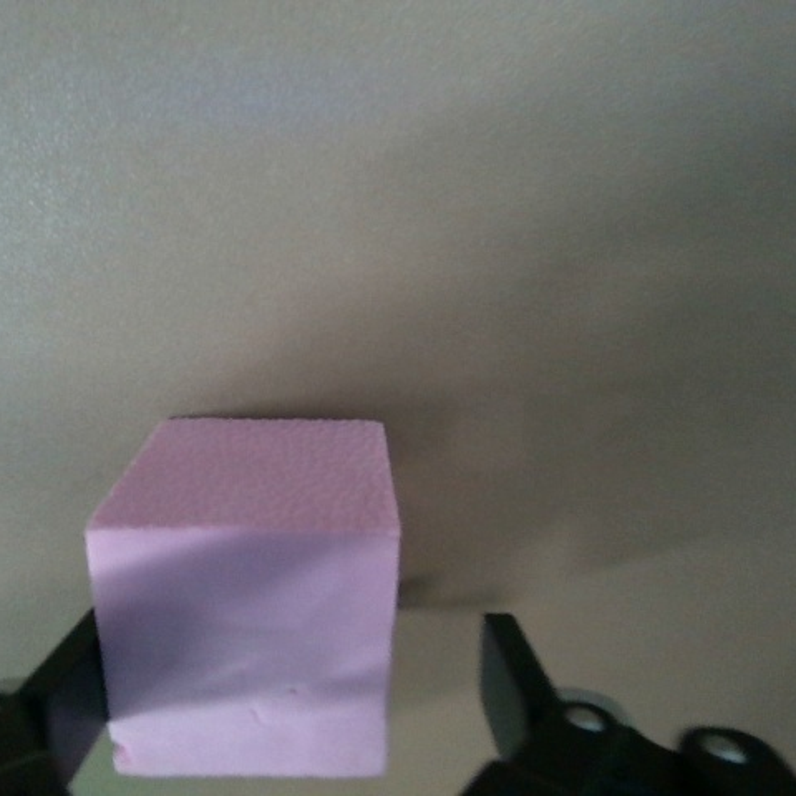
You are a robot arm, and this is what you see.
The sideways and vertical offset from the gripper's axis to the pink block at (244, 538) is 0.8 centimetres to the left and 4.1 centimetres up.
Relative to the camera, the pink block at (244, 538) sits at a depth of 12.0 centimetres.
